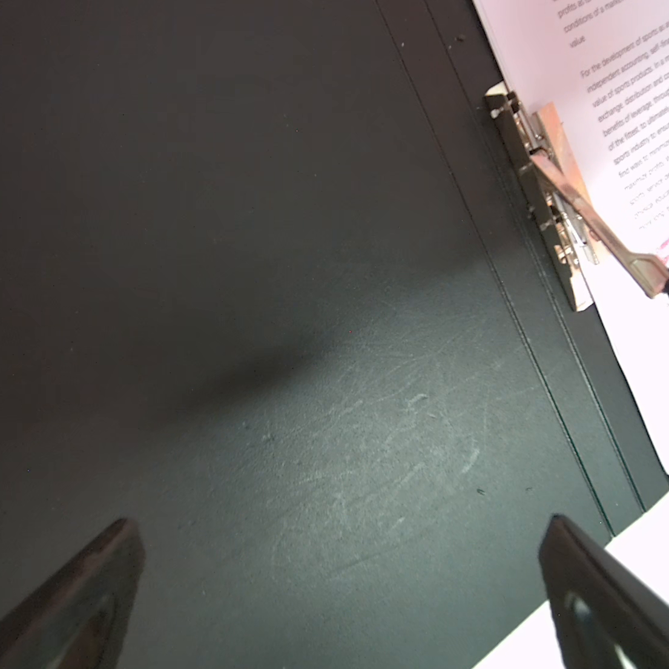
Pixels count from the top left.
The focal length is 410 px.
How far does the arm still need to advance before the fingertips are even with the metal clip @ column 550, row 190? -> 0.119 metres in the pointing direction.
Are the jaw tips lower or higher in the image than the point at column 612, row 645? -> In the image, the jaw tips appear higher than the point at column 612, row 645.
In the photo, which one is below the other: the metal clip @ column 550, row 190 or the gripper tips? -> The gripper tips appear below the metal clip @ column 550, row 190 in the photo.
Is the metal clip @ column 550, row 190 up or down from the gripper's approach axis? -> Move the gripper up.
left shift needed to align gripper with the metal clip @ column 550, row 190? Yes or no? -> no
